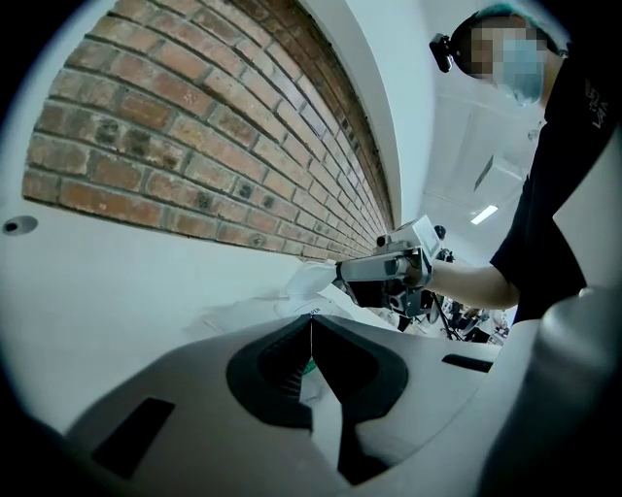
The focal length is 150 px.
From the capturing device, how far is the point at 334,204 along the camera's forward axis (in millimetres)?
674

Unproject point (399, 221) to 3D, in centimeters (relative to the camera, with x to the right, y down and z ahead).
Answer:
(114.3, -30.3, 173.1)

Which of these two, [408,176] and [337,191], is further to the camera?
[408,176]

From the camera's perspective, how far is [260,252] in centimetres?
45.5

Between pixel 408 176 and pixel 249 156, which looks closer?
pixel 249 156

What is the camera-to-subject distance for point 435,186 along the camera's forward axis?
286.1 centimetres

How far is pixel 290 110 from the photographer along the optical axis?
31.5 centimetres

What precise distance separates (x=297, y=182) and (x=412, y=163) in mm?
1105

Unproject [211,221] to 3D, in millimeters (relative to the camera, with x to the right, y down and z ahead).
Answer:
(-242, -56, 311)

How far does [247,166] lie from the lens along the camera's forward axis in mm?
317

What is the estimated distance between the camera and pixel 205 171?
253mm

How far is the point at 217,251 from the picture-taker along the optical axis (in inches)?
12.50

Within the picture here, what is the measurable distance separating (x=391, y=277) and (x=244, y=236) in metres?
0.377

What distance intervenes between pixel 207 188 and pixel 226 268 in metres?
0.182

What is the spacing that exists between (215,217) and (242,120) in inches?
9.32

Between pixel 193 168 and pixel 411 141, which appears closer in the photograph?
pixel 193 168

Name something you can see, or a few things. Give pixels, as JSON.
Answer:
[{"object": "strip light", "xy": [484, 214]}]

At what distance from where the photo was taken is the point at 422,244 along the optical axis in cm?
19.2
